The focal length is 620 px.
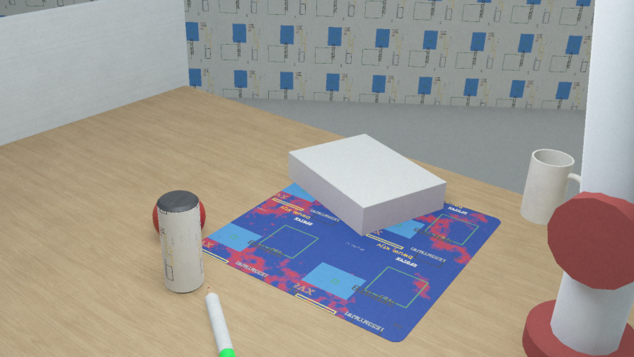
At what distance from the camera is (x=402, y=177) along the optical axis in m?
1.042

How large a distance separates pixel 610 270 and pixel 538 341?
0.454 feet

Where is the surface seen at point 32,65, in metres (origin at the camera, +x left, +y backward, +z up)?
(0.563, -1.230, 0.224)

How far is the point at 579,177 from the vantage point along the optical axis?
975 mm

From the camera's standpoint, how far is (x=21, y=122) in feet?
4.093

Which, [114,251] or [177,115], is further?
[177,115]

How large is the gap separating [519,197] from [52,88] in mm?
946

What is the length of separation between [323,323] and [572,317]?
0.296 m

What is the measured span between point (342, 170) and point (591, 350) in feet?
1.613

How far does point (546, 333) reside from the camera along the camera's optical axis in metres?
0.736

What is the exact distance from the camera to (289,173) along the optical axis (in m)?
1.132

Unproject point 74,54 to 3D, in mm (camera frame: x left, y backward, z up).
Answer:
(506, -1296, 259)

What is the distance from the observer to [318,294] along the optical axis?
842 millimetres

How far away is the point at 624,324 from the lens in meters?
0.696

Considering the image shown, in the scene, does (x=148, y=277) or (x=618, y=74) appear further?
(x=148, y=277)

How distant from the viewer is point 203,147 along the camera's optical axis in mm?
1247

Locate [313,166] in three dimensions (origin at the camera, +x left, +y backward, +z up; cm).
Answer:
(0.7, -106.9, 2.1)

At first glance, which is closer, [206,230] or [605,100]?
[605,100]

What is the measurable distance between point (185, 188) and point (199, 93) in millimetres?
488

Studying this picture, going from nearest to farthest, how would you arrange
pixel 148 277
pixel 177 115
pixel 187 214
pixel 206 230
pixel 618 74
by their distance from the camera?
pixel 618 74
pixel 187 214
pixel 148 277
pixel 206 230
pixel 177 115

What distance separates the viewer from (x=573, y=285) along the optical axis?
2.267 feet

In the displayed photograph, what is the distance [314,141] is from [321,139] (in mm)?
17

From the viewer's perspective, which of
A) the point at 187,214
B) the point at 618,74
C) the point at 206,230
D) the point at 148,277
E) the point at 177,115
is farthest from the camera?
the point at 177,115
